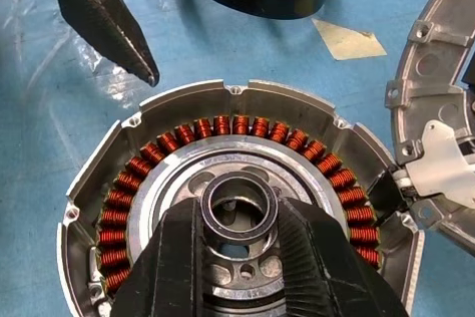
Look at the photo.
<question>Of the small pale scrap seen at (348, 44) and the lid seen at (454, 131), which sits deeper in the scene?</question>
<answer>The small pale scrap is further.</answer>
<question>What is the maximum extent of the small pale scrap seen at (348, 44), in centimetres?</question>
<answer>2.9 centimetres or so.</answer>
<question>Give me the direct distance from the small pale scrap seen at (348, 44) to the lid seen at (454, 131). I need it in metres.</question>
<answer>roughly 0.101 metres</answer>
